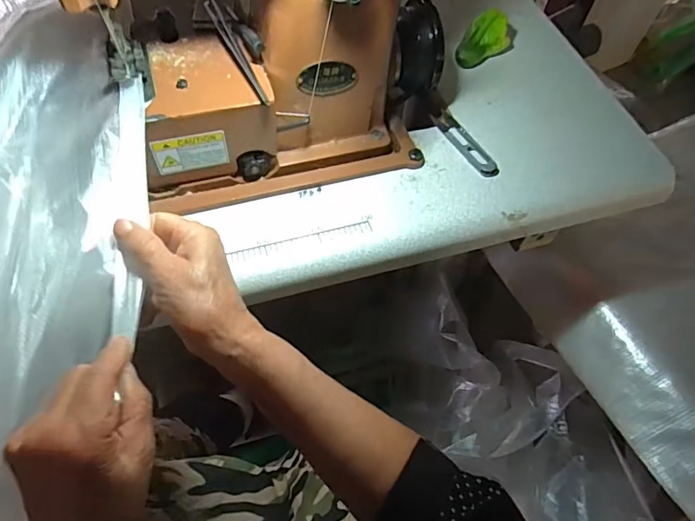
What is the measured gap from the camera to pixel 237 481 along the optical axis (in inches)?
23.40

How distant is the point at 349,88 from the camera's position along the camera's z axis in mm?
447

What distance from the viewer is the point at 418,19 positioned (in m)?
0.47

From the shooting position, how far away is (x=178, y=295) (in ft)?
1.01

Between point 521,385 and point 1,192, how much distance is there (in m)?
0.87

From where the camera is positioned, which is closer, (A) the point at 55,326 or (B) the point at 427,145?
(A) the point at 55,326

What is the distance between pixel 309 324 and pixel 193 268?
2.883 feet

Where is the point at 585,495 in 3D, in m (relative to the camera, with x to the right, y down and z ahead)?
(0.450, 0.447, 0.909)

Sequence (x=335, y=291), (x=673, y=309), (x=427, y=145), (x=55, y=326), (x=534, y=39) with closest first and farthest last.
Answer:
1. (x=55, y=326)
2. (x=427, y=145)
3. (x=534, y=39)
4. (x=673, y=309)
5. (x=335, y=291)

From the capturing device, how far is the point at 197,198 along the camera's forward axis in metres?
0.45

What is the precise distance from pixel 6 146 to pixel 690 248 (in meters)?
0.87

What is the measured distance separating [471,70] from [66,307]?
0.50 m

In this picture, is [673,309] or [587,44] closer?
[673,309]

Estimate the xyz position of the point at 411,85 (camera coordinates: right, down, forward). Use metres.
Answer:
(0.066, -0.182, 0.510)

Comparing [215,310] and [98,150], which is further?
[98,150]

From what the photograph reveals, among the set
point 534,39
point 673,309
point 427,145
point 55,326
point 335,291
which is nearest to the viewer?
point 55,326

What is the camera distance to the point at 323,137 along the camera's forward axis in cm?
48.4

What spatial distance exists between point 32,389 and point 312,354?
0.91 metres

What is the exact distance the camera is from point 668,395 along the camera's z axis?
602mm

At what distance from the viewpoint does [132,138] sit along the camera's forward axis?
367 mm

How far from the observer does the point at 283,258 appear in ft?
1.44

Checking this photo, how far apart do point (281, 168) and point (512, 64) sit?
0.33 metres

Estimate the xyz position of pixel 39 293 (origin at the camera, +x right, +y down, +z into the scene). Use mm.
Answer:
(-201, 22, 306)
